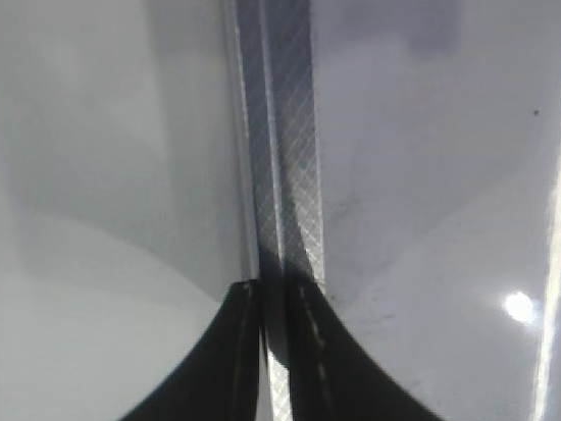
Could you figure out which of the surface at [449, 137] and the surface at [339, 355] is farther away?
The surface at [449, 137] sits farther back.
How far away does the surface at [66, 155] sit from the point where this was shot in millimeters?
I'd estimate 106 millimetres.
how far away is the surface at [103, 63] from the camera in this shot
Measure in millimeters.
The surface at [103, 63] sits about 101 millimetres away.
